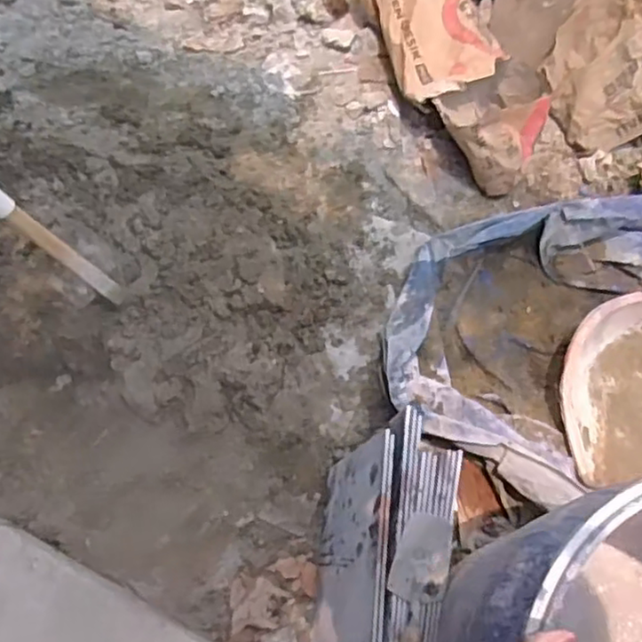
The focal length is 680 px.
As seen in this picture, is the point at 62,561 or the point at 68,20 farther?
the point at 68,20

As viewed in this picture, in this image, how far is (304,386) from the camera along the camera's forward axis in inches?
61.28

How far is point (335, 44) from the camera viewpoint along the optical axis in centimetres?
189.4

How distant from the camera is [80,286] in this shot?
1.578m

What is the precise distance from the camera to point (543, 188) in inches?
68.25

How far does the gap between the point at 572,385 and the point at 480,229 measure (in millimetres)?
424

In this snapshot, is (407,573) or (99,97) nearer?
(407,573)

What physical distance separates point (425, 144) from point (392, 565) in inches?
43.35

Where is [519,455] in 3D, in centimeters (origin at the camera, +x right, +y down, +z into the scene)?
(38.9, 26.4, 131.9)

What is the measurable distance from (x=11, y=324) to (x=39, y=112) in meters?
0.658

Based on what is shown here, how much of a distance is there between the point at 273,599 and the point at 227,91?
1287 mm

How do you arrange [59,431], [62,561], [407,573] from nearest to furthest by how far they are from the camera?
[407,573] < [62,561] < [59,431]

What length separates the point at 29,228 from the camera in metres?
1.311

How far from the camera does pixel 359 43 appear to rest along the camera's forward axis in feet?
6.155

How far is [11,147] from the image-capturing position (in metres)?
1.700

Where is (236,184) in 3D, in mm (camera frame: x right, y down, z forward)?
(-205, -332, 1678)

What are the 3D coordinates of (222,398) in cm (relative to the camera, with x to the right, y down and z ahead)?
(-21.6, 17.0, 149.9)

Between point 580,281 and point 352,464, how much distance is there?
694 millimetres

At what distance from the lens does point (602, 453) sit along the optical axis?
1.384 meters

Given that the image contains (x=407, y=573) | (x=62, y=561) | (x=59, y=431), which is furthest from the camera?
(x=59, y=431)

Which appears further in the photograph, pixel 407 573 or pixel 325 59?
pixel 325 59

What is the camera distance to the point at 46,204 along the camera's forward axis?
1.618 meters

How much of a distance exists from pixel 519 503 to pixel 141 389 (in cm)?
82.6
